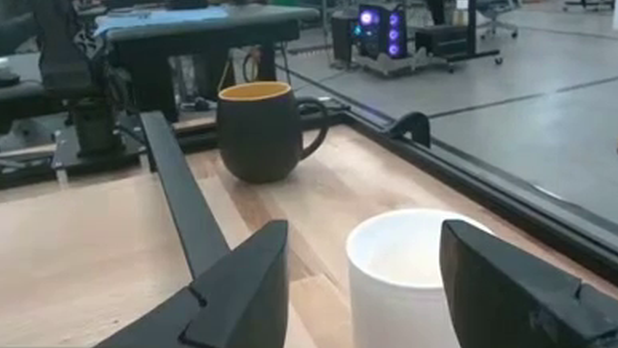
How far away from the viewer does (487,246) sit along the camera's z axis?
8.9cm

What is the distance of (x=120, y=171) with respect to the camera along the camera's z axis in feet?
2.314

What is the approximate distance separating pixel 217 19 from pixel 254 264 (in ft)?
4.223

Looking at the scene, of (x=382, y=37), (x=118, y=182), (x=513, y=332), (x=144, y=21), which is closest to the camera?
(x=513, y=332)

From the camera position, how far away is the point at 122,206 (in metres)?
0.572

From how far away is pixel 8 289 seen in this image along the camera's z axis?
44.0 centimetres

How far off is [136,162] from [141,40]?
1.771 feet

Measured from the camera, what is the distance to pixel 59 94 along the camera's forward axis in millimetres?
671

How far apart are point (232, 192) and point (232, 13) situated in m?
0.915

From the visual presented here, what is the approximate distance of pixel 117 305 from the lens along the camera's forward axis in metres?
0.415

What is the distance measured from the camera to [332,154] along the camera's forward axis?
0.709m

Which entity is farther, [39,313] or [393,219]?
[39,313]

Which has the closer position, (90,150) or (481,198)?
(481,198)

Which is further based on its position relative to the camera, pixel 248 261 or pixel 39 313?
pixel 39 313

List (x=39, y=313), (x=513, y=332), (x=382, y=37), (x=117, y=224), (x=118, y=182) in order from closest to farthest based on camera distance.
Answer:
1. (x=513, y=332)
2. (x=39, y=313)
3. (x=117, y=224)
4. (x=118, y=182)
5. (x=382, y=37)

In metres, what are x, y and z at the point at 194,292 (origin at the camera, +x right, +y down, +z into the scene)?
(-0.016, 0.016, 0.073)

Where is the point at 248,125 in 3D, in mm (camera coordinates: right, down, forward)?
(-69, -56, 589)

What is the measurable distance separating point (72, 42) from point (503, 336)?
2.220ft

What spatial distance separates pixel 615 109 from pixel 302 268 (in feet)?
12.257

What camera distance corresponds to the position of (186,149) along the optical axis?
2.563 ft

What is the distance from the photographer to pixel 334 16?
16.614 ft

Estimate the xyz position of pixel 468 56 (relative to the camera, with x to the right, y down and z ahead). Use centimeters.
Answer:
(150.0, -110.7, 479.8)
